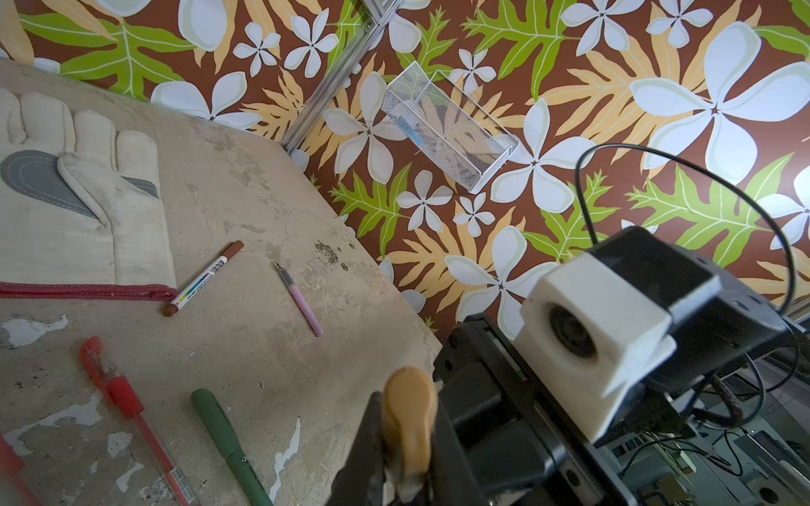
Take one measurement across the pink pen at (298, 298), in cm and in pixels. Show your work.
True size ~ 11.7 cm
Edges: (278, 265), (321, 336)
Apparent size = sqrt((321 - 278)**2 + (336 - 265)**2) = 83 px
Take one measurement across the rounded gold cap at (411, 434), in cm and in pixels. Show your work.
True size ~ 1.1 cm
Edges: (380, 433), (431, 435)
Apparent size = sqrt((431 - 380)**2 + (435 - 433)**2) = 51 px
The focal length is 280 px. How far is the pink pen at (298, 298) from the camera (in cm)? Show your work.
Depth = focal length * true size / apparent size = 280 * 11.7 / 83 = 39.5 cm
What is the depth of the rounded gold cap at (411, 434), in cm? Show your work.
Depth = focal length * true size / apparent size = 280 * 1.1 / 51 = 6.0 cm
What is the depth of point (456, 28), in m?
0.650
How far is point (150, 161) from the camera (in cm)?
35.2
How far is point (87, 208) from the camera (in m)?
0.271
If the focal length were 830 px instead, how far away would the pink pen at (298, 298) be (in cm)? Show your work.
Depth = focal length * true size / apparent size = 830 * 11.7 / 83 = 117.0 cm
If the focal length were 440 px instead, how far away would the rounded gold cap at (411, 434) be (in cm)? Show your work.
Depth = focal length * true size / apparent size = 440 * 1.1 / 51 = 9.5 cm
